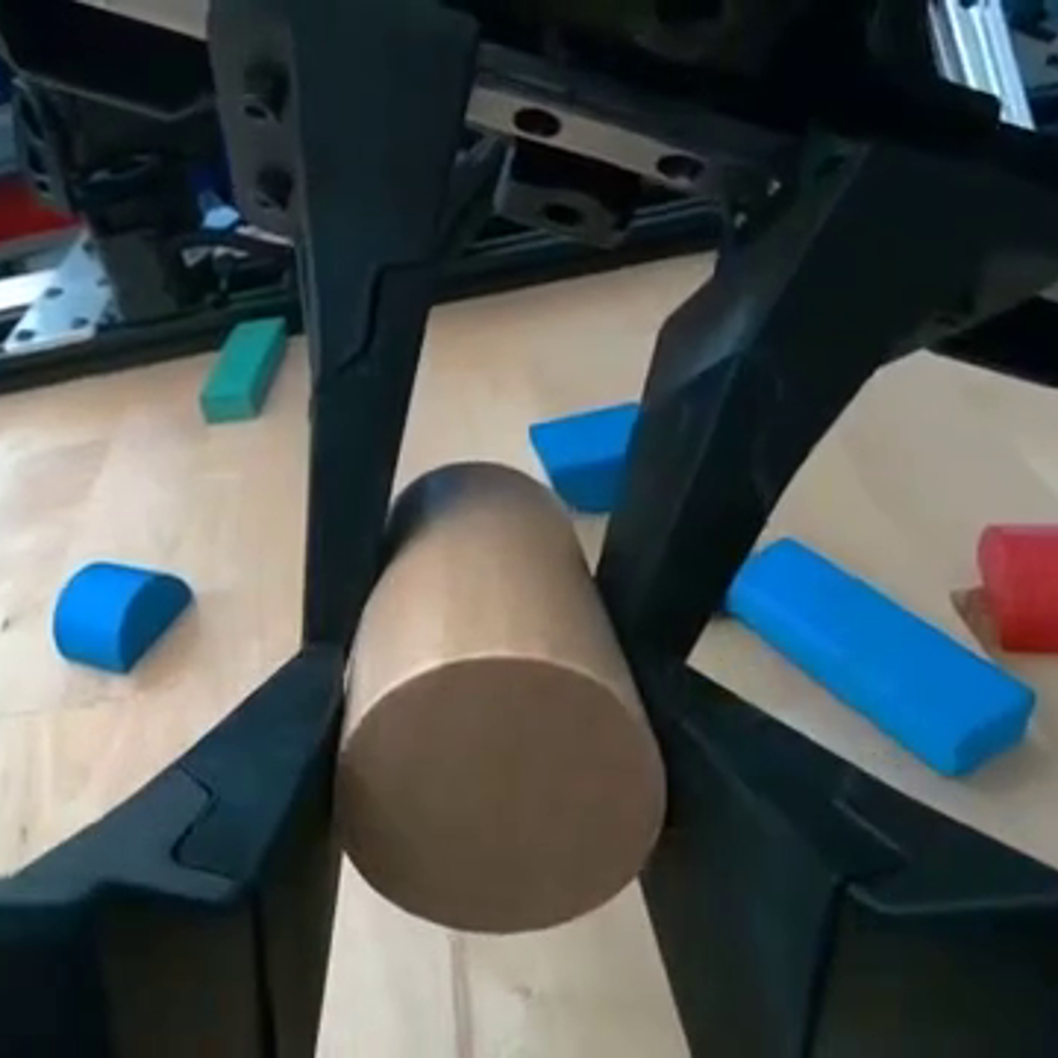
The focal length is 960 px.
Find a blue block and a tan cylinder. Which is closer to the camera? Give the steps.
Blue block: pixel (930, 692), depth ≈ 21.6 cm
Tan cylinder: pixel (498, 797), depth ≈ 8.2 cm
Depths: 8.2 < 21.6
Closer to the camera: tan cylinder
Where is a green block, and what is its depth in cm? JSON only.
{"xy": [245, 371], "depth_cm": 42.4}
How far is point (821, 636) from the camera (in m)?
0.24
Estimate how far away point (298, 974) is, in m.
0.08
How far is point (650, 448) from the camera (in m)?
0.13
